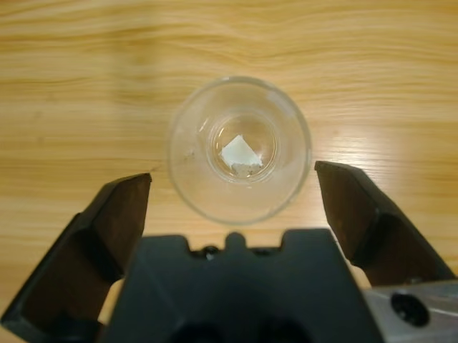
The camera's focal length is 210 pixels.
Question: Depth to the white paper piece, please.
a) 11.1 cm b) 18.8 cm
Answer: b

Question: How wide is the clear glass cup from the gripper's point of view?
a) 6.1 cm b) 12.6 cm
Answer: b

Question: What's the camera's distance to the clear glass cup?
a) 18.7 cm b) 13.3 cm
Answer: a

